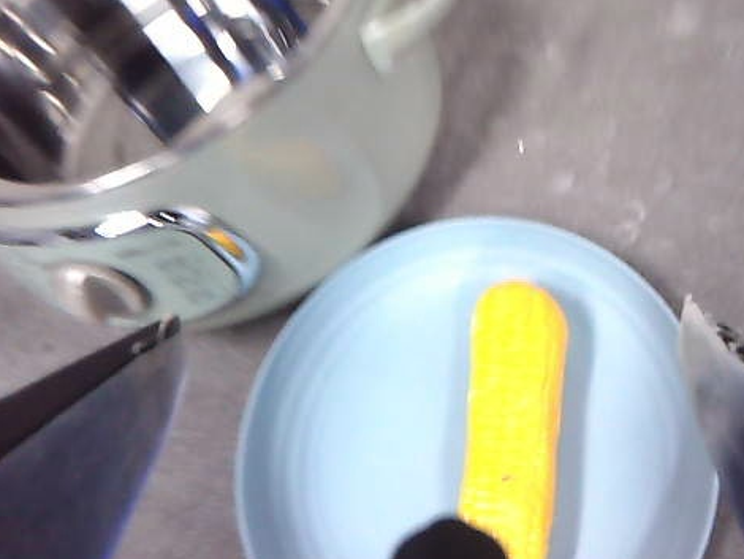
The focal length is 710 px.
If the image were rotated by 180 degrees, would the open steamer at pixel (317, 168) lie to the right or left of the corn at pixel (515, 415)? Right
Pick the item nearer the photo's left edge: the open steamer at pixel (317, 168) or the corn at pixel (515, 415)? The open steamer
